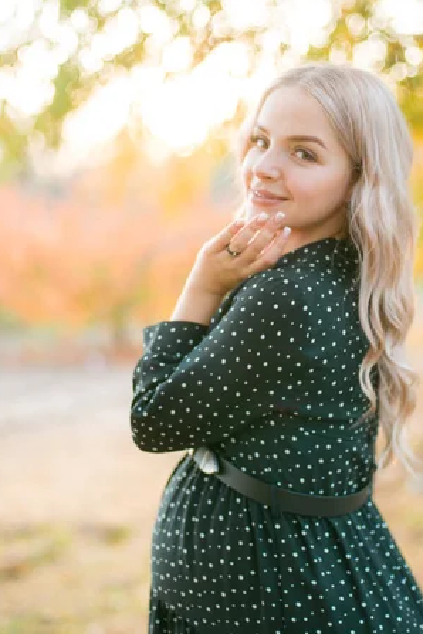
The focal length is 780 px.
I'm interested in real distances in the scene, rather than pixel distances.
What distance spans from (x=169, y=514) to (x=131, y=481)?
24.1ft

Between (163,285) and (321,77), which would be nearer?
(321,77)

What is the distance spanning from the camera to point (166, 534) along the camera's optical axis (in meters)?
2.11

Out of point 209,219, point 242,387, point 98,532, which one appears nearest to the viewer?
point 242,387

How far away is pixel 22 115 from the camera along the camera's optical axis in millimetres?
4141

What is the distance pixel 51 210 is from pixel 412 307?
1347 cm

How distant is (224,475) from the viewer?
203 cm

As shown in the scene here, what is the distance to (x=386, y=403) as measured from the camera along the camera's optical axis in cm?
222

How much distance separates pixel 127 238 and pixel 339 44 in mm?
10714

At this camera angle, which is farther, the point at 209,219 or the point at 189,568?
the point at 209,219

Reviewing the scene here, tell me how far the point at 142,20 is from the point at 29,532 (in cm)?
527

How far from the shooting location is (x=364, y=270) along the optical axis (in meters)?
2.04

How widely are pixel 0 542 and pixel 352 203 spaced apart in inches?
231

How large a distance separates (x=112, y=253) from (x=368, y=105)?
12.9 metres

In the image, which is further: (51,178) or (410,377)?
(51,178)

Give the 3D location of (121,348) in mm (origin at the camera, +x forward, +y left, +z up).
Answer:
(17964, 2064, -710)

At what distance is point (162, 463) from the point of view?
10028 millimetres

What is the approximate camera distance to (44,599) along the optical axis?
5.55 m

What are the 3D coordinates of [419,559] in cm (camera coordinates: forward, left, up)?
(602, -159, -185)

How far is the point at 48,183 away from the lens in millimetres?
17654

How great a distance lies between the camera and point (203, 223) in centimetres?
1378

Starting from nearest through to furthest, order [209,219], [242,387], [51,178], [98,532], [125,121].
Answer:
1. [242,387]
2. [125,121]
3. [98,532]
4. [209,219]
5. [51,178]

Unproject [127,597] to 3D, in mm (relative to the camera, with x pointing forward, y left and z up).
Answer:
(5696, 602, -2005)
